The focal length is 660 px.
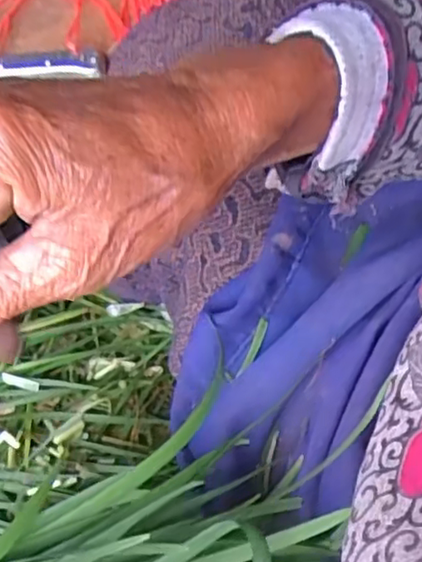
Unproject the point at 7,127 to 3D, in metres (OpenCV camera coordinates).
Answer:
(-0.056, -0.042, 0.191)

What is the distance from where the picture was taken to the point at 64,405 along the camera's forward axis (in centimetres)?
64.9

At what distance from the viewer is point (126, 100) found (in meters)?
0.217

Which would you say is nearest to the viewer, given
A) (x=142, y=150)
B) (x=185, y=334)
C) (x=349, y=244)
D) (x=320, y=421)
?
(x=142, y=150)

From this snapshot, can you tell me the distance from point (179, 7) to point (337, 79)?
0.221m

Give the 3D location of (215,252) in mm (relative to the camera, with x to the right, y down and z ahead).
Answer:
(3, -16, 398)

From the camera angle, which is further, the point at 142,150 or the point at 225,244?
the point at 225,244

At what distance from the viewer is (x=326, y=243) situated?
38.5 cm

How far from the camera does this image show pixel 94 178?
0.665 ft

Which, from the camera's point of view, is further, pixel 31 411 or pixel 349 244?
pixel 31 411

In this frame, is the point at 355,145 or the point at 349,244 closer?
the point at 355,145

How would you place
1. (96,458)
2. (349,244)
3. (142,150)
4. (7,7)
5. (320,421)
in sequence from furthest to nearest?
(7,7) > (96,458) > (349,244) > (320,421) > (142,150)

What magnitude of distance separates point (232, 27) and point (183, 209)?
0.794ft

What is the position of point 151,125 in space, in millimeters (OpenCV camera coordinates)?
(-18, -48, 212)

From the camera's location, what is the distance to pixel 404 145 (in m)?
0.281

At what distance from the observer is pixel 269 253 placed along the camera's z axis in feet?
1.206

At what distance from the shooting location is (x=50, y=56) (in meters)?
0.683

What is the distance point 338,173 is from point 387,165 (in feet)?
0.074

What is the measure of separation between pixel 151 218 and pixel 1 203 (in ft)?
0.149

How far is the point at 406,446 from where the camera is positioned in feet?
0.755

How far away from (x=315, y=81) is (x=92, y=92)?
0.262 feet

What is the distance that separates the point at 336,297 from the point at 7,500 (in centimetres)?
39.0

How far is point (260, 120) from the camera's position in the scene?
0.749ft
